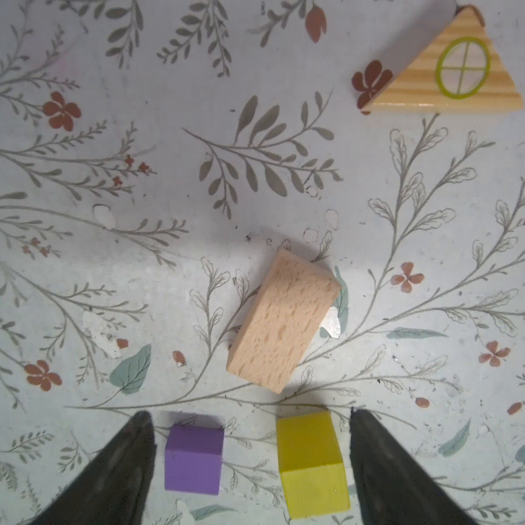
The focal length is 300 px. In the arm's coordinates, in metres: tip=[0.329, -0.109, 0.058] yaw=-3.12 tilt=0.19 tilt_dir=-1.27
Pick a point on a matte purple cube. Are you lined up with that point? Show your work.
Matte purple cube: pixel (194, 458)
Where the gripper would land: (258, 349)
Error right in the picture ~ -0.033 m
Error up in the picture ~ -0.060 m
Picture right, in the arm's axes = (cos(yaw), sin(yaw)) = (cos(-3.12), sin(-3.12)) = (-1.000, -0.022)
Picture up, in the arm's axes = (-sin(yaw), cos(yaw)) = (0.022, -1.000)
Move = error right * picture right + error up * picture up = -0.033 * (-1.000, -0.022) + (-0.060) * (0.022, -1.000) = (0.032, 0.061) m
Goal = tip + move = (0.329, -0.109) + (0.032, 0.061) = (0.361, -0.048) m
Distance to move = sqrt(0.032**2 + 0.061**2) = 0.069 m
Lined up (within 0.02 m)? 0.069 >= 0.02, so no
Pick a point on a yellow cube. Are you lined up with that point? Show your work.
Yellow cube: pixel (309, 458)
Where the gripper would land: (258, 349)
Error right in the picture ~ 0.024 m
Error up in the picture ~ -0.048 m
Picture right, in the arm's axes = (cos(yaw), sin(yaw)) = (cos(-3.12), sin(-3.12)) = (-1.000, -0.022)
Picture up, in the arm's axes = (-sin(yaw), cos(yaw)) = (0.022, -1.000)
Move = error right * picture right + error up * picture up = 0.024 * (-1.000, -0.022) + (-0.048) * (0.022, -1.000) = (-0.025, 0.047) m
Goal = tip + move = (0.329, -0.109) + (-0.025, 0.047) = (0.304, -0.062) m
Distance to move = sqrt((-0.025)**2 + 0.047**2) = 0.053 m
Lined up (within 0.02 m)? 0.053 >= 0.02, so no
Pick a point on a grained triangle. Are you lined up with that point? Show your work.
Grained triangle: pixel (446, 77)
Where the gripper would land: (258, 349)
Error right in the picture ~ 0.066 m
Error up in the picture ~ 0.104 m
Picture right, in the arm's axes = (cos(yaw), sin(yaw)) = (cos(-3.12), sin(-3.12)) = (-1.000, -0.022)
Picture up, in the arm's axes = (-sin(yaw), cos(yaw)) = (0.022, -1.000)
Move = error right * picture right + error up * picture up = 0.066 * (-1.000, -0.022) + 0.104 * (0.022, -1.000) = (-0.064, -0.105) m
Goal = tip + move = (0.329, -0.109) + (-0.064, -0.105) = (0.265, -0.214) m
Distance to move = sqrt((-0.064)**2 + (-0.105)**2) = 0.123 m
Lined up (within 0.02 m)? 0.123 >= 0.02, so no
